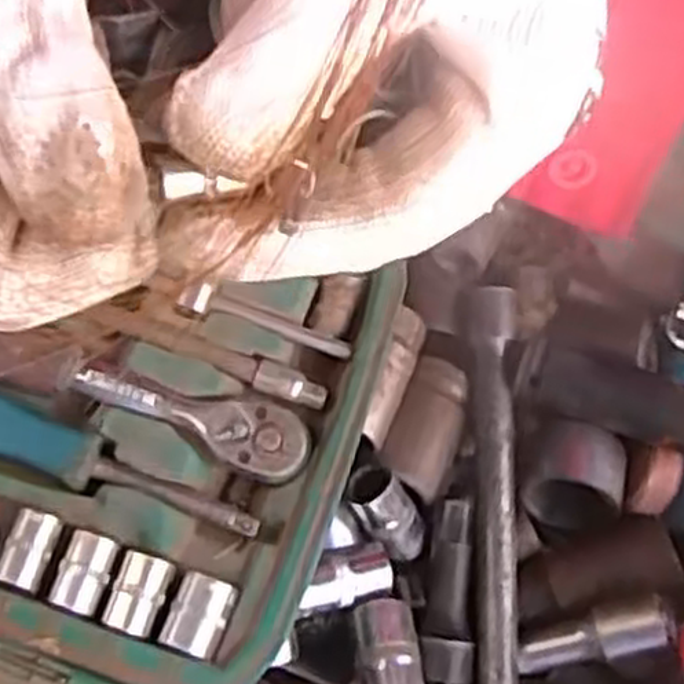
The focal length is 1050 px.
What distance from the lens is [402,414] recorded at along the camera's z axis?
42.7 cm

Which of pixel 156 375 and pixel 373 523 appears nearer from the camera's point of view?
pixel 156 375

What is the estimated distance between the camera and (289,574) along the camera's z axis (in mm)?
355

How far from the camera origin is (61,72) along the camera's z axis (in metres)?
0.182

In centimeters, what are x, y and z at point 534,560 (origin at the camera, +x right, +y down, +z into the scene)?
(7.7, 8.7, 42.5)

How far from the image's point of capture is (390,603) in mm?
402

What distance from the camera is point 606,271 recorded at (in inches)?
18.29

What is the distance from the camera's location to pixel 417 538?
417 mm

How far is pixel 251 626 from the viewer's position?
13.75 inches

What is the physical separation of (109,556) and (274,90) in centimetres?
20.5

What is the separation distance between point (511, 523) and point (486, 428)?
3.9cm

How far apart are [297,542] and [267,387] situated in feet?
0.186

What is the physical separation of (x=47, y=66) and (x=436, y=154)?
0.079m

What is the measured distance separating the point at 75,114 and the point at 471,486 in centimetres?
28.5

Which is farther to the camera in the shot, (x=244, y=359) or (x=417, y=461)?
(x=417, y=461)

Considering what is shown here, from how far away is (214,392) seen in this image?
376mm

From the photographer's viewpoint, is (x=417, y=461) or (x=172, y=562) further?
(x=417, y=461)

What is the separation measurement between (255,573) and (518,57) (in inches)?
8.23

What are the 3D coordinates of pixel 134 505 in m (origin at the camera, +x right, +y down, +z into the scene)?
(-0.071, 0.055, 0.359)

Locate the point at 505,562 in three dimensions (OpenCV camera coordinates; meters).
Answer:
(0.063, 0.085, 0.412)

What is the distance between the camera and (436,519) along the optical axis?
0.422 metres
